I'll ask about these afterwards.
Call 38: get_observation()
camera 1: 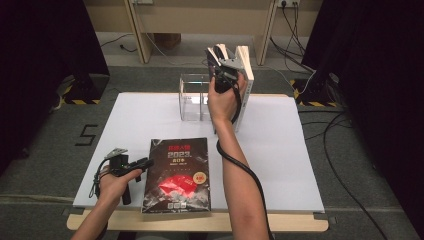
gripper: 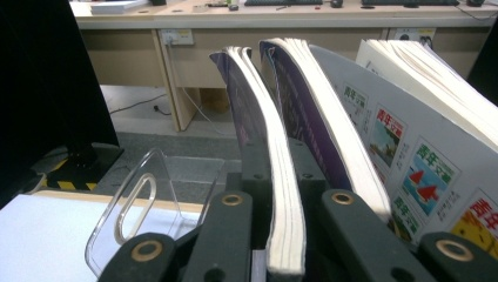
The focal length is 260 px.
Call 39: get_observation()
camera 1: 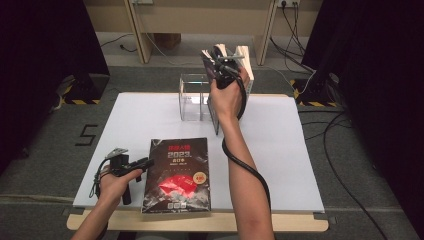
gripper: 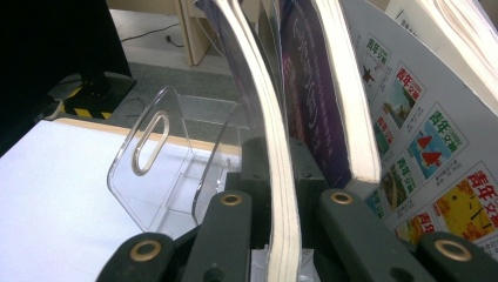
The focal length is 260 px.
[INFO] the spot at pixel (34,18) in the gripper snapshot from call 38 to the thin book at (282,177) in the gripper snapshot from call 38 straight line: 139.5 cm.
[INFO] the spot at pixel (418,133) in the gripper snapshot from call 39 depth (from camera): 12.8 cm.
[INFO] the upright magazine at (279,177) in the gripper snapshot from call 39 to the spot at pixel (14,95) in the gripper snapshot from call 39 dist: 158.7 cm.
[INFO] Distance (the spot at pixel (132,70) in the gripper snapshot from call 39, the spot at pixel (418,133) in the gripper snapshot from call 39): 184.1 cm.
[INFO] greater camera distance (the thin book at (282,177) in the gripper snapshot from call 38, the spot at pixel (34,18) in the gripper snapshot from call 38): The spot at pixel (34,18) in the gripper snapshot from call 38.
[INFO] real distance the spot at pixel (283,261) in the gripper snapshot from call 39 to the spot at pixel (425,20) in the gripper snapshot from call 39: 15.3 cm.
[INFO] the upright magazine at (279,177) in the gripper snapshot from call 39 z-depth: 7.5 cm.
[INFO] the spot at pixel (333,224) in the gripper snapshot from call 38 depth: 6.1 cm.
